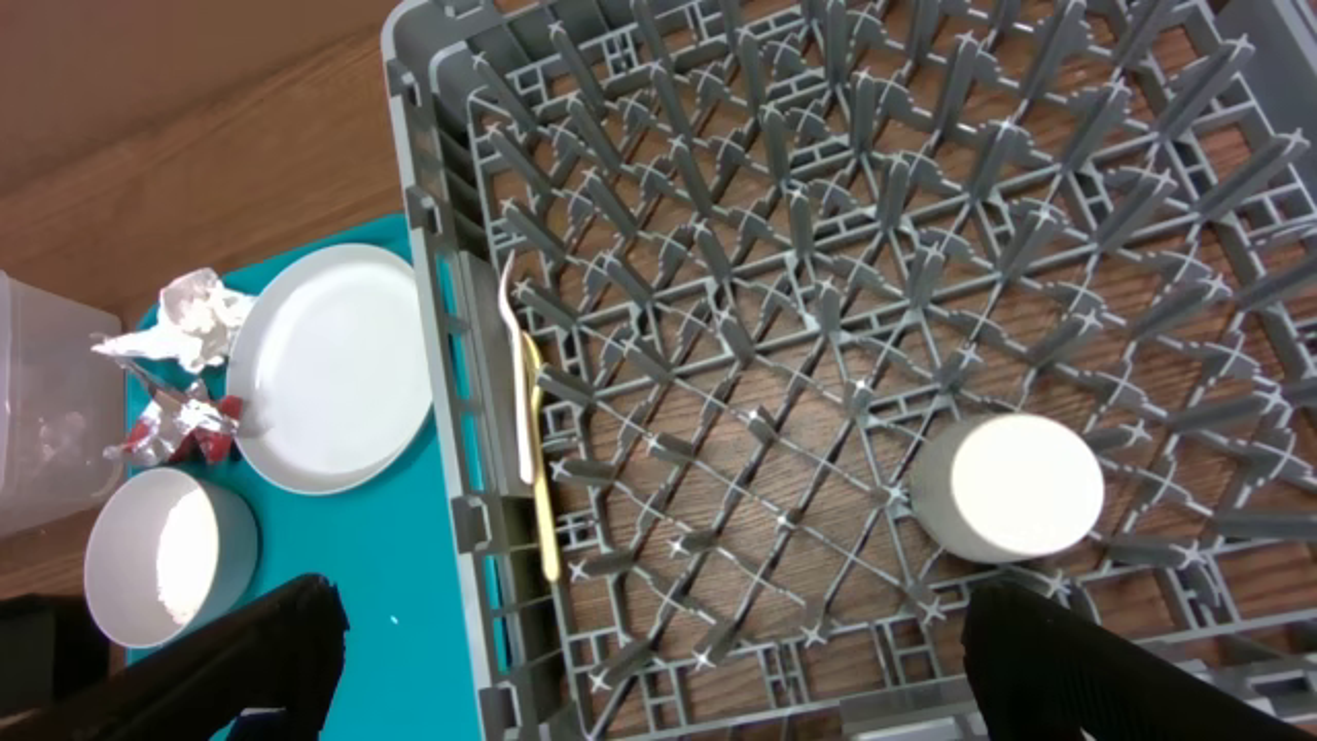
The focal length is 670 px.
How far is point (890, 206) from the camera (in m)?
0.395
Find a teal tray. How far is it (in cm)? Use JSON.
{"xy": [367, 536], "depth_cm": 47.0}
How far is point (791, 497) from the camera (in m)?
0.393
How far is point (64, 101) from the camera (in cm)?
58.1
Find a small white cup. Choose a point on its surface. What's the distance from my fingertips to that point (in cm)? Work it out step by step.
Where the fingertips would meet: at (651, 613), depth ≈ 9.5 cm
Small white cup: at (1009, 472), depth ≈ 27.1 cm
Forward = object depth - fingertip depth = 27.1 - 9.5 = 17.6 cm
Right of the fingertips ≈ 14.5 cm
Down from the fingertips ≈ 0.8 cm
Total distance = sqrt(forward^2 + right^2 + down^2) = sqrt(17.6^2 + 14.5^2 + 0.8^2) = 22.8 cm
